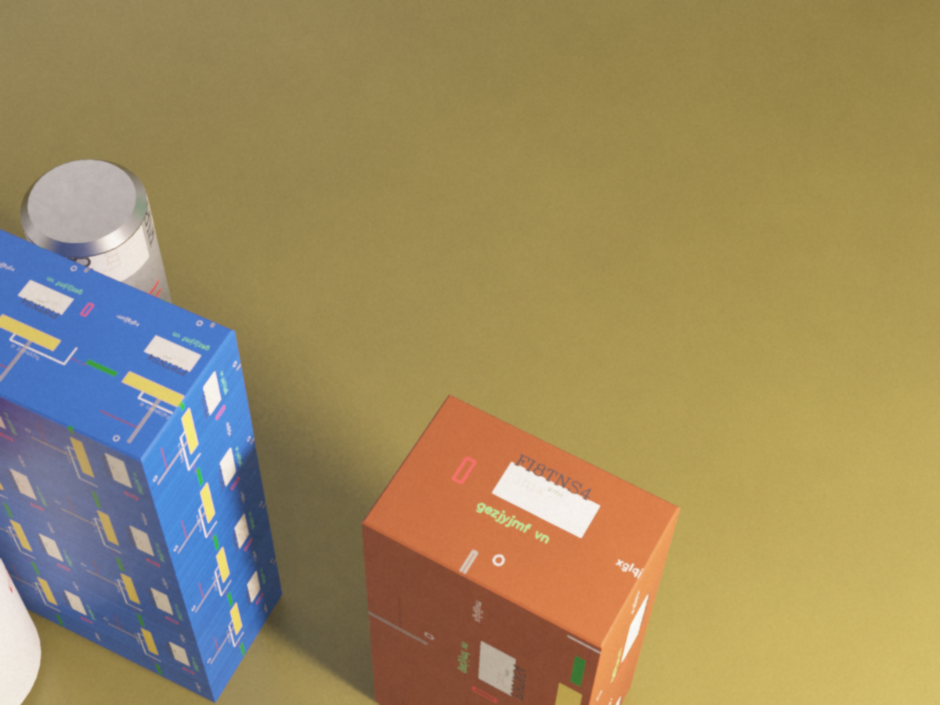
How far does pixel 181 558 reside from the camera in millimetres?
574

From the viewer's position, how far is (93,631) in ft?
2.238

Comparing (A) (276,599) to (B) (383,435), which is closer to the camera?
(A) (276,599)

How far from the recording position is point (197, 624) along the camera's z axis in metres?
0.619

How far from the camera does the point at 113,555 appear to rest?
591mm

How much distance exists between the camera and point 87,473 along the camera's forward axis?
1.764 feet

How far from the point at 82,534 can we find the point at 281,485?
16.3 cm

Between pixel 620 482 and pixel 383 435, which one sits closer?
pixel 620 482

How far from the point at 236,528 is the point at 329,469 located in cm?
13.2

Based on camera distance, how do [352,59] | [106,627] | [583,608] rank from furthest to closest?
1. [352,59]
2. [106,627]
3. [583,608]

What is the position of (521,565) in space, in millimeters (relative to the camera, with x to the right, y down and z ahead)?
(17, 72, 536)

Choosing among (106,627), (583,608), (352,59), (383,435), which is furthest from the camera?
(352,59)

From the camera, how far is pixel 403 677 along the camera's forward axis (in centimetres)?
64.0

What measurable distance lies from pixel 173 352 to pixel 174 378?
0.035ft

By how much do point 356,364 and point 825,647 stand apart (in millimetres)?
260

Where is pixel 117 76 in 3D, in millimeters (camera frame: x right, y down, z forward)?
(-197, -155, 884)

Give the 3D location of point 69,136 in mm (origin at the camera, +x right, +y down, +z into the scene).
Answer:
(-218, -117, 859)

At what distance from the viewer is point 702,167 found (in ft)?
2.808

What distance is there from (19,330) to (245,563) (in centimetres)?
15.7

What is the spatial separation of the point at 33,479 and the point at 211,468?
64 mm

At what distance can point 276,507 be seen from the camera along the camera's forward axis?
0.735 m

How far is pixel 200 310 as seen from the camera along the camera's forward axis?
79.6 cm
